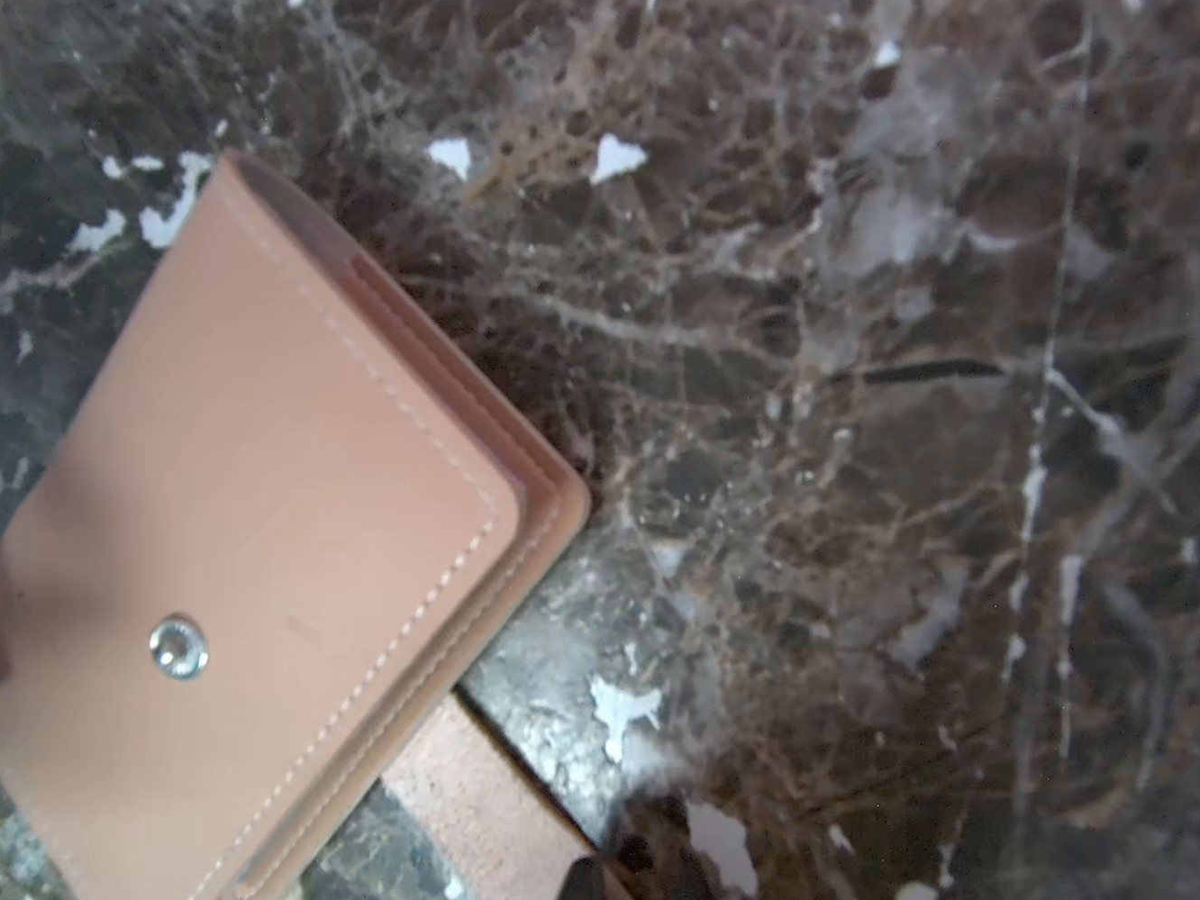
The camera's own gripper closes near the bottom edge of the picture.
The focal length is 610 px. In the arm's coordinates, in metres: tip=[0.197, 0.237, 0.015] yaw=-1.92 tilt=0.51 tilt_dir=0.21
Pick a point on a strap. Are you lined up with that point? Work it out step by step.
Strap: at (492, 804)
Where the gripper would land: (628, 875)
Gap right in the image ≈ -0.022 m
Gap up in the image ≈ 0.009 m
Image right, in the arm's axes = (cos(yaw), sin(yaw)) = (cos(-1.92), sin(-1.92)) = (-0.342, -0.940)
Image up, in the arm's axes = (-sin(yaw), cos(yaw)) = (0.940, -0.342)
Move = gap right × image right + gap up × image up = -0.022 × (-0.342, -0.940) + 0.009 × (0.940, -0.342) = (0.016, 0.018) m
Goal = tip + move = (0.197, 0.237) + (0.016, 0.018) = (0.213, 0.255) m
Distance to move = √(0.016² + 0.018²) = 0.024 m
Lined up (within 0.02 m)? 0.024 ≥ 0.02, so no
